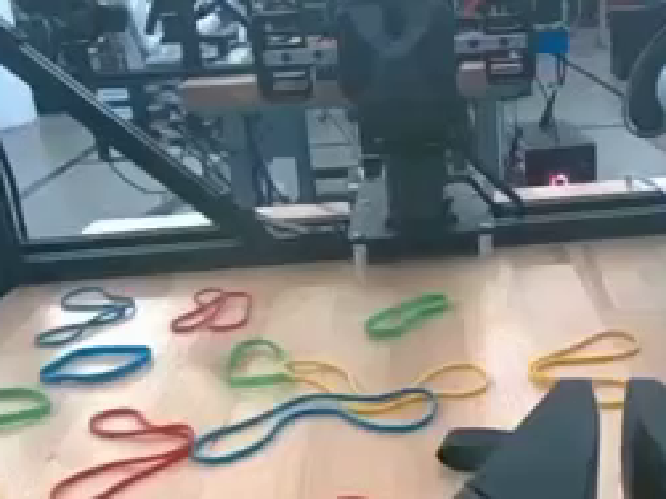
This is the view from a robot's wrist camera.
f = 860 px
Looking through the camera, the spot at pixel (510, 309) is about 24.3 in away.
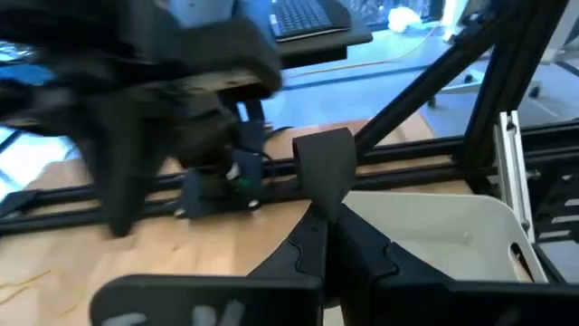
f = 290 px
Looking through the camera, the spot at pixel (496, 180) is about 15.7 in away.
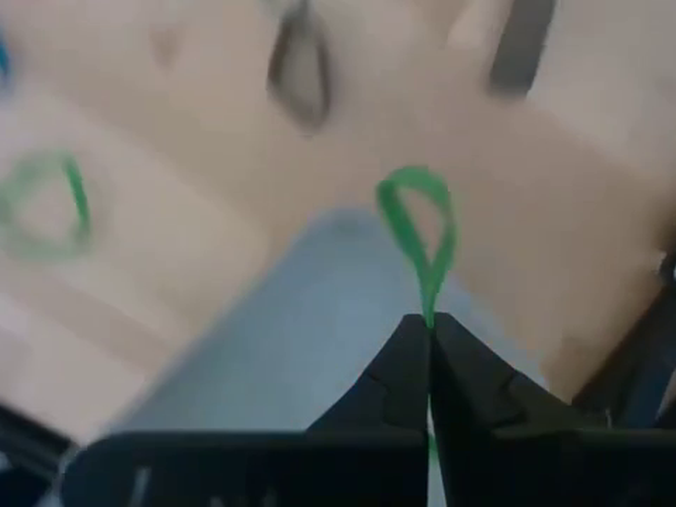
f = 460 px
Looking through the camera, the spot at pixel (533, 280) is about 10.3 in away.
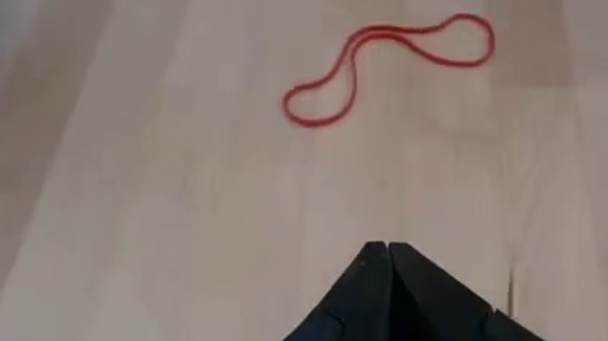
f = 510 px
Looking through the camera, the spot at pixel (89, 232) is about 10.2 in away.
